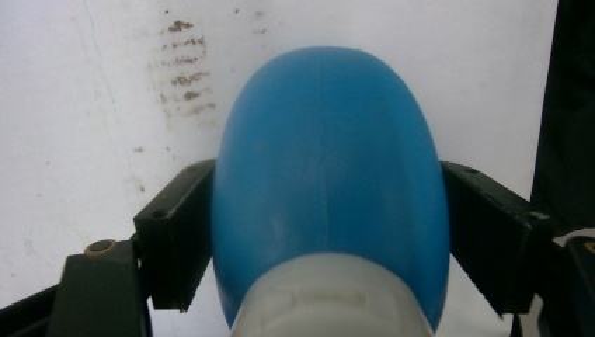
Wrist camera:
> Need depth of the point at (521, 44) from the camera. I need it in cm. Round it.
19 cm
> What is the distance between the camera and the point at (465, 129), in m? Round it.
0.21 m
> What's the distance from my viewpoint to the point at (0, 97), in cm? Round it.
23 cm
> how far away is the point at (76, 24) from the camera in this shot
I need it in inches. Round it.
8 in
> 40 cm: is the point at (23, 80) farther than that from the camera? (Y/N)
N
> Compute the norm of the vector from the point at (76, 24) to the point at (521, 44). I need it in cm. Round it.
29 cm
